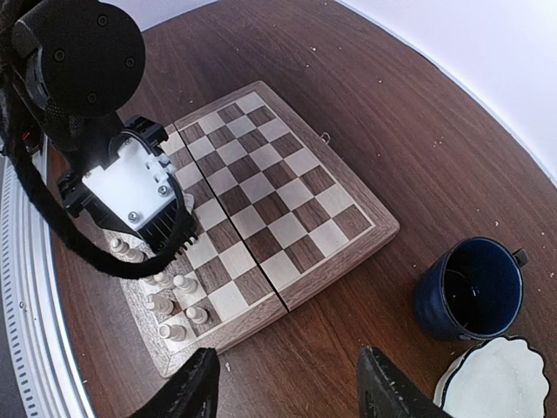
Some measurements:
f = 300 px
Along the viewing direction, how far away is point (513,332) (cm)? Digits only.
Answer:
24.6
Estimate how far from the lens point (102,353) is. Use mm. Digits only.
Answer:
268
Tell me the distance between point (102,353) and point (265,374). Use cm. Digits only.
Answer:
19.1
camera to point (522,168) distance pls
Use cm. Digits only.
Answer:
34.3
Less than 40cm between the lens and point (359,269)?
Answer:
Yep
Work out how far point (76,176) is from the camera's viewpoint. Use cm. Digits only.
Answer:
20.1
